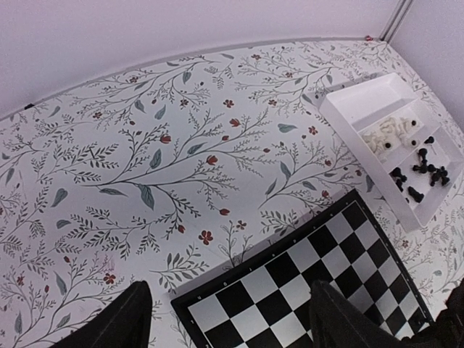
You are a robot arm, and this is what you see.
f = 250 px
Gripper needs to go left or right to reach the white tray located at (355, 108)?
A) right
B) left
A)

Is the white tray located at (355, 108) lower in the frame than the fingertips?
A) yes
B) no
B)

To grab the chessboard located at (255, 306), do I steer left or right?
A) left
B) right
B)

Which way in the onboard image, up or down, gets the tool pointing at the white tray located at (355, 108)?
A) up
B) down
A)

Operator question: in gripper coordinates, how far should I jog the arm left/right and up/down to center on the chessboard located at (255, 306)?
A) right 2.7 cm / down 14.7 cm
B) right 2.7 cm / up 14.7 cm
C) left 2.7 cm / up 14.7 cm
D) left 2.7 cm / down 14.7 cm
A)

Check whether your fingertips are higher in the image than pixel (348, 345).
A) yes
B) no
A)

